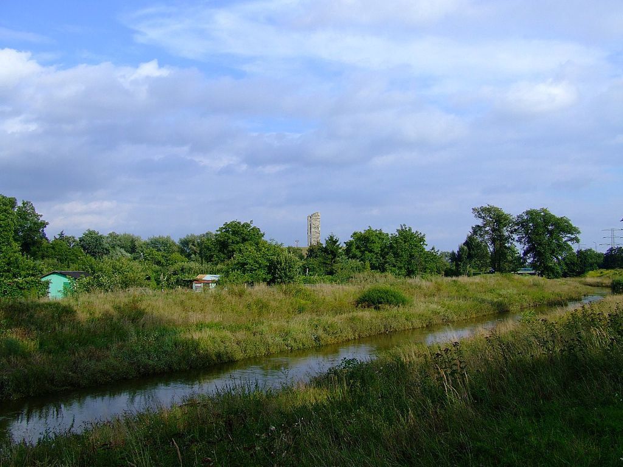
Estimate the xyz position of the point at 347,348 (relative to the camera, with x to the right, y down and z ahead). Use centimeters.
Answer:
(147, 470, 1983)

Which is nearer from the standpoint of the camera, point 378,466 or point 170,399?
point 378,466

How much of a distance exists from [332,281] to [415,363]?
25896 millimetres

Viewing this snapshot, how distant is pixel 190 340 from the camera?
1805 centimetres

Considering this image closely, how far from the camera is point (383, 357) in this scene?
13039 millimetres

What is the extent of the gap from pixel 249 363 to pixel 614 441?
1398cm

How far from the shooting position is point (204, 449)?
617cm

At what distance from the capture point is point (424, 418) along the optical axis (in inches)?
245

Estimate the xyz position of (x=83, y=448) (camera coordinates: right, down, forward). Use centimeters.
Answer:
(-335, 315, 713)

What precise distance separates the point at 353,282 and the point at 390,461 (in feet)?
103

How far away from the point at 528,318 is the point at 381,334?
1013 cm

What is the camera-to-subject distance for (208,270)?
36719 millimetres

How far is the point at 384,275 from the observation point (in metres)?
40.2

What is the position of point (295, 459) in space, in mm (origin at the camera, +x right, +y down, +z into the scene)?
(-178, 2495, 5375)

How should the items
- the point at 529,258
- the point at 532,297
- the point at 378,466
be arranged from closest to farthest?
the point at 378,466
the point at 532,297
the point at 529,258

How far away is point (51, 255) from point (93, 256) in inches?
605

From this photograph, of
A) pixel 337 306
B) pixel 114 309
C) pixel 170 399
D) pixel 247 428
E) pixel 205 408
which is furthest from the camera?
pixel 337 306

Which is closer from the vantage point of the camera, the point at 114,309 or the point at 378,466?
the point at 378,466

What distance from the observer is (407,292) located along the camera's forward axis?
35.4 metres

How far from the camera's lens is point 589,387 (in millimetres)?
6297

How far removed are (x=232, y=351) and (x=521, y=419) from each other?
45.8 ft

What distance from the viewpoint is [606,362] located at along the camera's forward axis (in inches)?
271

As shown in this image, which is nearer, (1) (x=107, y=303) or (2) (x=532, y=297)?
(1) (x=107, y=303)
